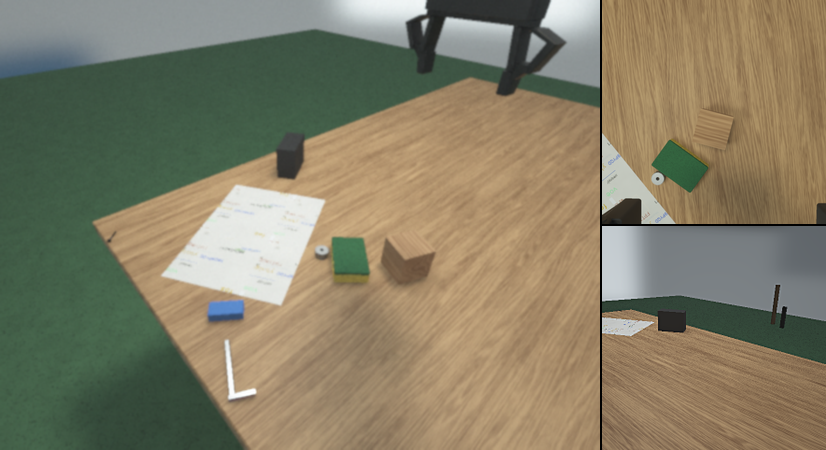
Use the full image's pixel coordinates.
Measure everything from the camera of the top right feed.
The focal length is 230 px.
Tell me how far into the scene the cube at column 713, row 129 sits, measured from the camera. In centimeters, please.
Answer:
Along the camera's viewing axis, the cube at column 713, row 129 is 37.6 centimeters out.
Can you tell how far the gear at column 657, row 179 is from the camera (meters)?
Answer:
Relative to the camera, the gear at column 657, row 179 sits at a depth of 0.429 meters.
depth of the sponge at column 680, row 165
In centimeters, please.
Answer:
From where the picture was taken, the sponge at column 680, row 165 is about 41.2 centimeters away.
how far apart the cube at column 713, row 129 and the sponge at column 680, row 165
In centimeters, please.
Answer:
Straight-line distance, the cube at column 713, row 129 to the sponge at column 680, row 165: 9.7 centimeters.
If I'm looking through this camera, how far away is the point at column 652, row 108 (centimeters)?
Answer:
The estimated depth of the point at column 652, row 108 from the camera is 43.8 centimeters.
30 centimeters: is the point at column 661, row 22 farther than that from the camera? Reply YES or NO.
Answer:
YES.
